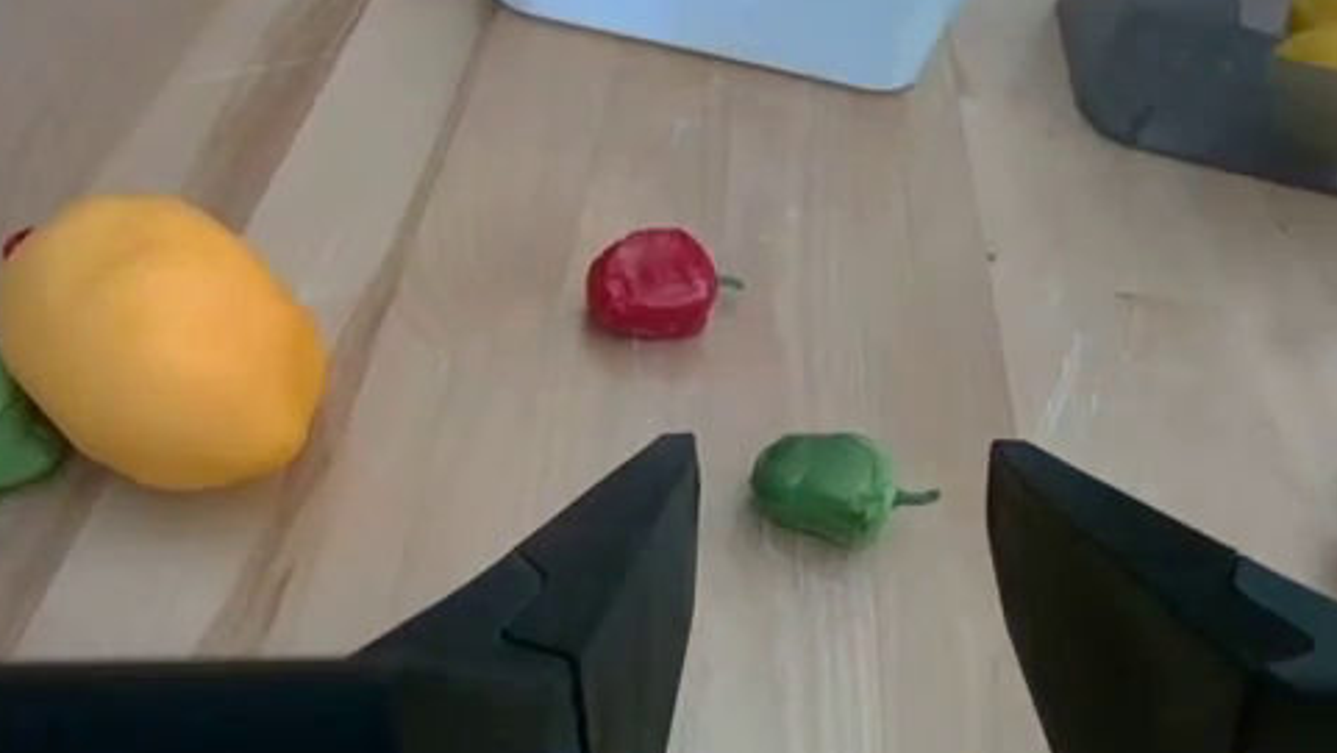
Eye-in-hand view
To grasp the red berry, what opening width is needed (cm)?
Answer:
3.7 centimetres
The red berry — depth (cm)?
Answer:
25.8 centimetres
